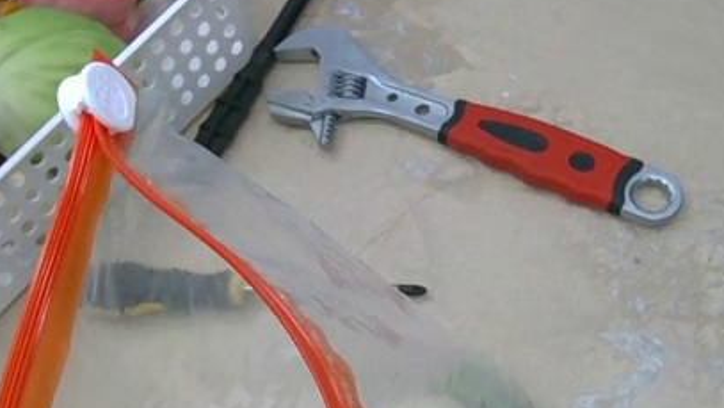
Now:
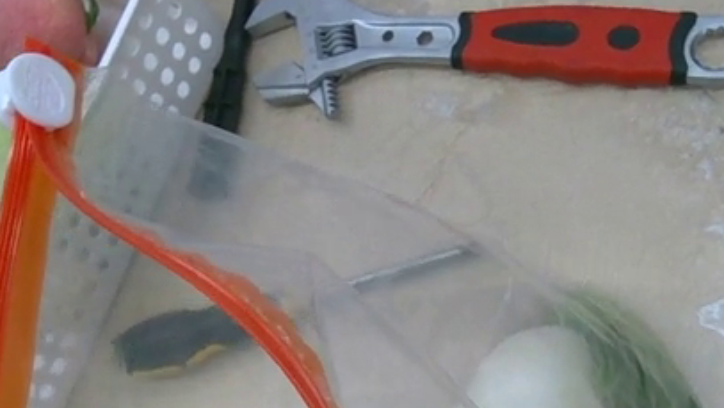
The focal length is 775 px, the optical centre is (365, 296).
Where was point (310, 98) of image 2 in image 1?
[310, 125]
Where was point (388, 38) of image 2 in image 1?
[392, 99]
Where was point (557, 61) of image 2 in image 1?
[523, 163]
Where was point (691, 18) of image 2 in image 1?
[637, 165]
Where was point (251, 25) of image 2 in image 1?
[280, 50]
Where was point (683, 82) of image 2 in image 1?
[618, 213]
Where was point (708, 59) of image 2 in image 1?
[642, 202]
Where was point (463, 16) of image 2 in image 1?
[459, 103]
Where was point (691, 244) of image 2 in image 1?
[585, 343]
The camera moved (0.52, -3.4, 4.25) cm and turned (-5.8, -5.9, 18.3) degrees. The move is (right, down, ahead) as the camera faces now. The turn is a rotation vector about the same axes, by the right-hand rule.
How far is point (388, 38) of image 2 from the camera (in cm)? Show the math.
In image 1: (392, 99)
Lens distortion: small
With the camera's turn undone = (392, 99) rotated by (5.8, 5.9, -18.3) degrees = (395, 2)
Disparity in y = 2 - 38 = -36 px
Pixels from centre = 2 - 296 = -294 px
Depth = (focal length × move down - pixels from centre × move ahead) / disparity = (775 × (-3.4) - (-294) × 4.25) / (-36) = (-2635 - (-1249.5)) / (-36) = -1385.5 / (-36) = 38.5 cm
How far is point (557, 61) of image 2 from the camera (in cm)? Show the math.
In image 1: (523, 163)
Lens distortion: small
With the camera's turn undone = (523, 163) rotated by (5.8, 5.9, -18.3) degrees = (546, 19)
Disparity in y = 19 - 61 = -42 px
Pixels from centre = 19 - 296 = -277 px
Depth = (focal length × move down - pixels from centre × move ahead) / disparity = (775 × (-3.4) - (-277) × 4.25) / (-42) = (-2635 - (-1177.25)) / (-42) = -1457.75 / (-42) = 34.7 cm
